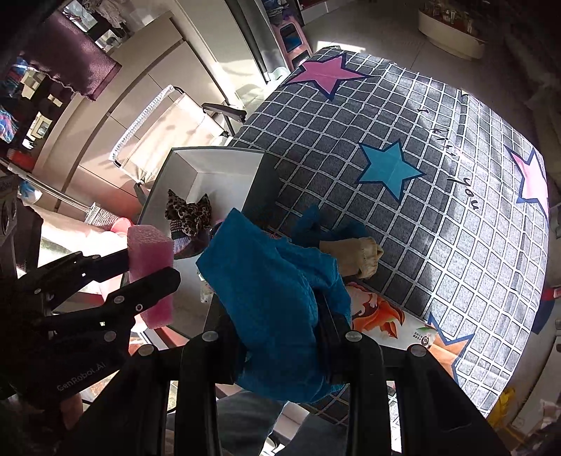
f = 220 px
1. What's the distance from my viewpoint to the spot at x=441, y=107? Measure in meters.
The spot at x=441, y=107 sits about 0.331 m away.
2. Guess how far the spot at x=199, y=93 is from the lens. Measure in meters.
About 1.042 m from the camera.
3. Between the spot at x=407, y=314 and the spot at x=253, y=418, which is nearer the lens?
The closer one is the spot at x=407, y=314.
